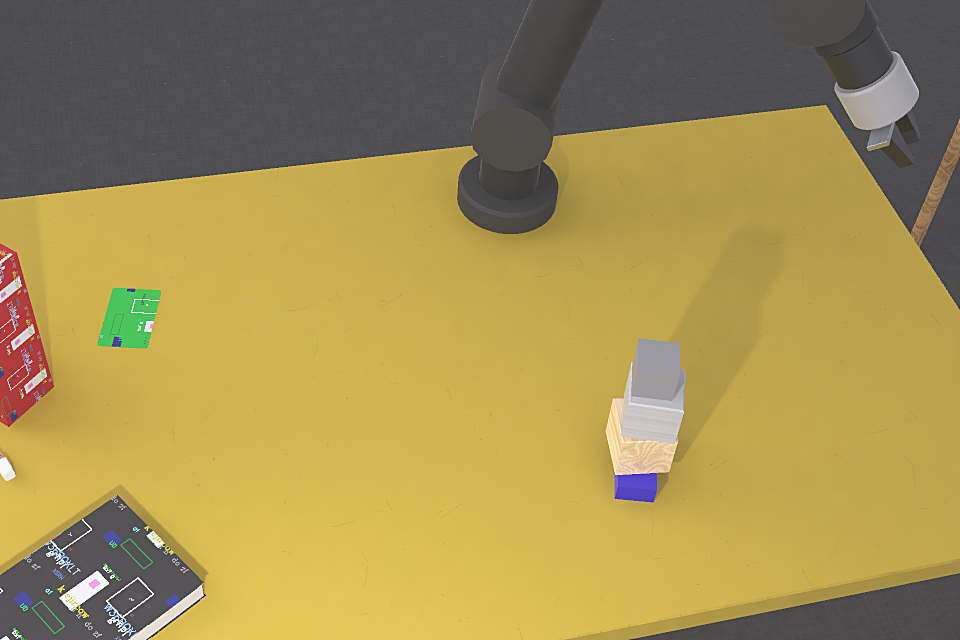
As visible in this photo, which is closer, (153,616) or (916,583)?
(153,616)

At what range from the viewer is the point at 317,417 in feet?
4.503

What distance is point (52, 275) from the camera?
148.2cm

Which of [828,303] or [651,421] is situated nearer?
[651,421]

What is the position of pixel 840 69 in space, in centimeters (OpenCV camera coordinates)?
(38.2, -26.6, 139.7)

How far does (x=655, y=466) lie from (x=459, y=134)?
175.3 centimetres

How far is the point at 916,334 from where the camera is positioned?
4.946ft

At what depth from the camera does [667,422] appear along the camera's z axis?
4.127 feet

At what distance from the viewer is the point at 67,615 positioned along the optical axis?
117.7cm

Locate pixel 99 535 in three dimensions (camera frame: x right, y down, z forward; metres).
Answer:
(-0.356, 0.202, 1.234)

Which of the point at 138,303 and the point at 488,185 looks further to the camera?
the point at 488,185

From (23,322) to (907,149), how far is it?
948 millimetres

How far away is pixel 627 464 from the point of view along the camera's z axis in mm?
1308

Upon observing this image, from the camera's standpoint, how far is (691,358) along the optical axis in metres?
1.461

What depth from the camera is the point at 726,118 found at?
1.748 meters

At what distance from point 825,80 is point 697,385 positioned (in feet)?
6.427

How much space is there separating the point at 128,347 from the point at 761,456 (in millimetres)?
683

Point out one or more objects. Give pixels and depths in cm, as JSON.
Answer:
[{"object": "block", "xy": [655, 369], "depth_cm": 122.3}, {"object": "cube", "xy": [653, 414], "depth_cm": 125.2}]
